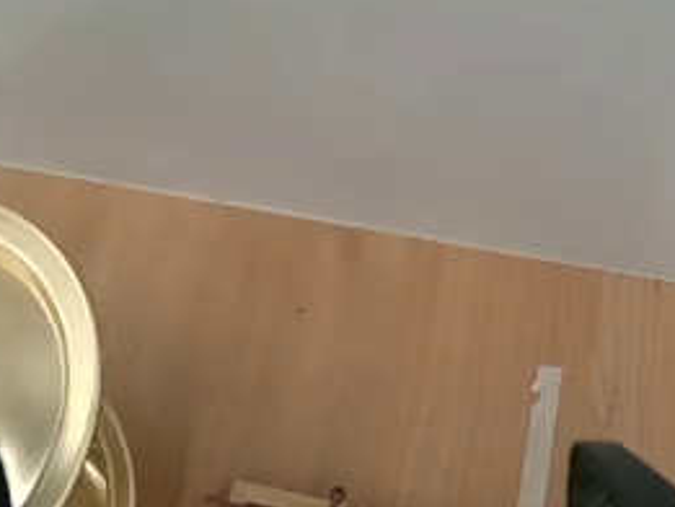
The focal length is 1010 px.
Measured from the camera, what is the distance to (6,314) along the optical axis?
393 millimetres

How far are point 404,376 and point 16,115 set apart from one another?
24.0 centimetres

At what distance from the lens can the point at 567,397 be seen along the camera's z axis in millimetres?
481

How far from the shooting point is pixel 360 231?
0.536 meters

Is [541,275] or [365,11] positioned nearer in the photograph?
[365,11]

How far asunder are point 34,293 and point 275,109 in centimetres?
13.9

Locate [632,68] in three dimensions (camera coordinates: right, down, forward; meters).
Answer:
(0.114, -0.072, 0.379)

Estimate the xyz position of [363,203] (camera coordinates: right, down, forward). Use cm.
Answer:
(1.4, -2.6, 51.6)

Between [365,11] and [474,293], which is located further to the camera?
[474,293]

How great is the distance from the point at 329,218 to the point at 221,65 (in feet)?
0.406

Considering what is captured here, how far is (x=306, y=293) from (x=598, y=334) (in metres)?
0.150

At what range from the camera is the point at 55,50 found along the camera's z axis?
463mm

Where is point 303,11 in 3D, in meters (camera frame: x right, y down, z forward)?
(-0.013, -0.097, 0.398)

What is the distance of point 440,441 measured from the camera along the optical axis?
0.478m

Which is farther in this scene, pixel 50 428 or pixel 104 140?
pixel 104 140

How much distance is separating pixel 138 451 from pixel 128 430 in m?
0.012

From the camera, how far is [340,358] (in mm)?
502

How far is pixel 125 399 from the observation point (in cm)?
50.3

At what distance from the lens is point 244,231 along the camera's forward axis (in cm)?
54.3

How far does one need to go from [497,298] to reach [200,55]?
0.192m

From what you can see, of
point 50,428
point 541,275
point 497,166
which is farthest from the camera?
point 541,275

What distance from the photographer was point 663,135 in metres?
0.409

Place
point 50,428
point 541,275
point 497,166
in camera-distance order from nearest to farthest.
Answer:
1. point 50,428
2. point 497,166
3. point 541,275
